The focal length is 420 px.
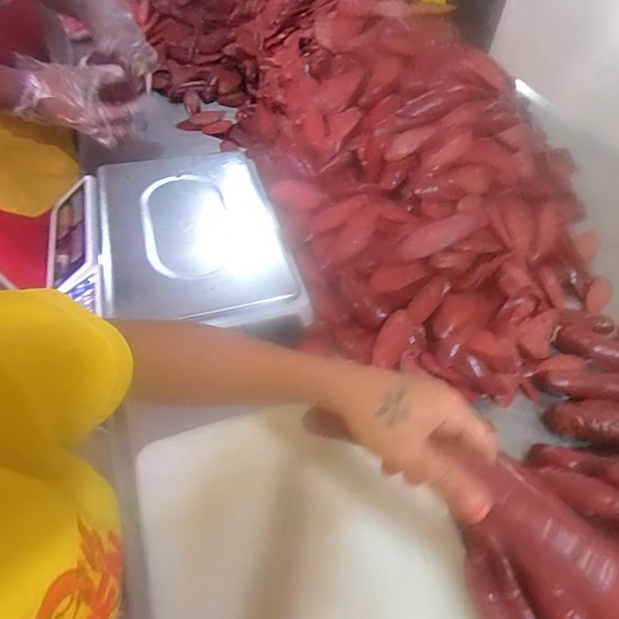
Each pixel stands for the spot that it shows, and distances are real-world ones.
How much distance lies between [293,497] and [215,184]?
45.8 cm

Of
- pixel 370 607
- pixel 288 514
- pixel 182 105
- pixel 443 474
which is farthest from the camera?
pixel 182 105

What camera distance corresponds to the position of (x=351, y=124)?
2.065ft

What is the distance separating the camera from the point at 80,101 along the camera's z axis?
2.153ft

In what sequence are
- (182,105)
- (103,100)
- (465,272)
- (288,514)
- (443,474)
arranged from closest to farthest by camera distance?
(443,474) → (288,514) → (465,272) → (103,100) → (182,105)

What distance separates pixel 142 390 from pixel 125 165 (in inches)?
17.20

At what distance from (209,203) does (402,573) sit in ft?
1.708

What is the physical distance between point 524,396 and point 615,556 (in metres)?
0.214

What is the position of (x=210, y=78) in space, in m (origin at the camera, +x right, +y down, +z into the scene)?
(-0.237, -0.551, 1.000)

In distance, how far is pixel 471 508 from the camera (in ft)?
0.777

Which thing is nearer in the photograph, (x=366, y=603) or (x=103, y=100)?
(x=366, y=603)

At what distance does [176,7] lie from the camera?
1077 mm

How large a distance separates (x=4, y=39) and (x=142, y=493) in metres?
0.706

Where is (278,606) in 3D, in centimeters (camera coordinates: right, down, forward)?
(-3.0, 28.4, 40.0)

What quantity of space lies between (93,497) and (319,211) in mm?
443

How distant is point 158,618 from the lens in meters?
0.390

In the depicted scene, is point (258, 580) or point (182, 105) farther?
point (182, 105)

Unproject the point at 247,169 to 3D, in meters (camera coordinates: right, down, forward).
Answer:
(-0.098, -0.220, 0.660)

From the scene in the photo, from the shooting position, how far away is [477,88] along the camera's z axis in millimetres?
621

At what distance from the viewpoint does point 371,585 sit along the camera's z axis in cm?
40.1

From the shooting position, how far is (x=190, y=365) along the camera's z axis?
13.49 inches

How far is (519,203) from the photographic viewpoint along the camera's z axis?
641 millimetres

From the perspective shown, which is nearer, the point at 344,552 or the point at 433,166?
the point at 344,552
